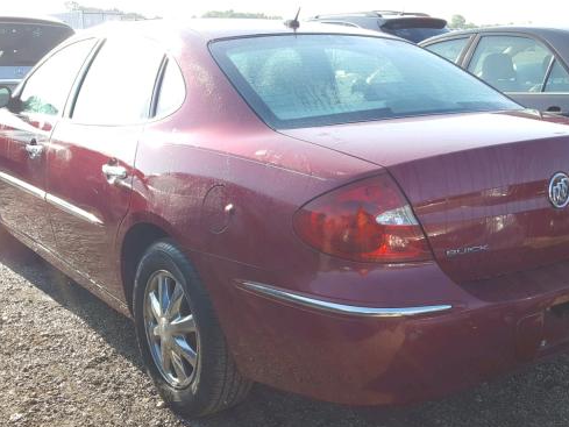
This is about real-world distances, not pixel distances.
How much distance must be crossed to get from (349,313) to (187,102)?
1.20m

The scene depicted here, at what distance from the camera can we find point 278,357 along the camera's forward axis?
97.4 inches

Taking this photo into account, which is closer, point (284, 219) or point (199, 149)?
point (284, 219)

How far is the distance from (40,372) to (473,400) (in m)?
1.88

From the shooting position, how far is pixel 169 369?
10.2 feet

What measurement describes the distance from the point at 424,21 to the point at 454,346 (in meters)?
8.50

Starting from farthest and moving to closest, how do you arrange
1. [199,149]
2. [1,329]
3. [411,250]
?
[1,329], [199,149], [411,250]

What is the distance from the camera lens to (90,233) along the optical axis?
11.4 ft

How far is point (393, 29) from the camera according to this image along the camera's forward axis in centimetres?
1002

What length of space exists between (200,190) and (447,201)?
86cm

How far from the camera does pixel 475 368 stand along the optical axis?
2.33 m

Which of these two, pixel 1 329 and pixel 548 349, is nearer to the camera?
pixel 548 349

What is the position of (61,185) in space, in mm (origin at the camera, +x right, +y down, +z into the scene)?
(-1054, -132, 3692)

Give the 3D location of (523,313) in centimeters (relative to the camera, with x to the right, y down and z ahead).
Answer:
(73, 31, 235)

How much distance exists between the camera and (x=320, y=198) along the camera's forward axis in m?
2.28

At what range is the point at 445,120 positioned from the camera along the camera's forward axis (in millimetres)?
2804

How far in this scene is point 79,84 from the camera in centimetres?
387

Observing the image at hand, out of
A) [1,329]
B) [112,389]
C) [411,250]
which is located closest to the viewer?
[411,250]

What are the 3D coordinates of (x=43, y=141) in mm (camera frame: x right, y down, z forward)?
(-1216, -365, 3955)

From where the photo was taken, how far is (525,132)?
261cm

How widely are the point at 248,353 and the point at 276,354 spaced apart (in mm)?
145

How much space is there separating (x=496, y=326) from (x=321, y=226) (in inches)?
23.9

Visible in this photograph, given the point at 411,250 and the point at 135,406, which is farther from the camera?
the point at 135,406
